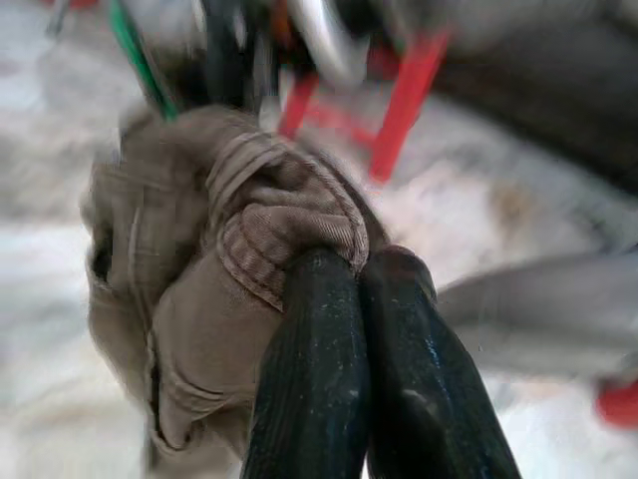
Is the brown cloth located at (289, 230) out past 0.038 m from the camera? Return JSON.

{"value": true}

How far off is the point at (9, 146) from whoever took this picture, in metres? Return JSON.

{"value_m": 0.899}

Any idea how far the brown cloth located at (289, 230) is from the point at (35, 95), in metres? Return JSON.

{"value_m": 1.174}

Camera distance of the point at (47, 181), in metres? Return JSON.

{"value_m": 0.884}

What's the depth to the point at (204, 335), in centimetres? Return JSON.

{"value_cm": 11.2}

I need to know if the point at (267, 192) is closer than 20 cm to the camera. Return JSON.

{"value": true}

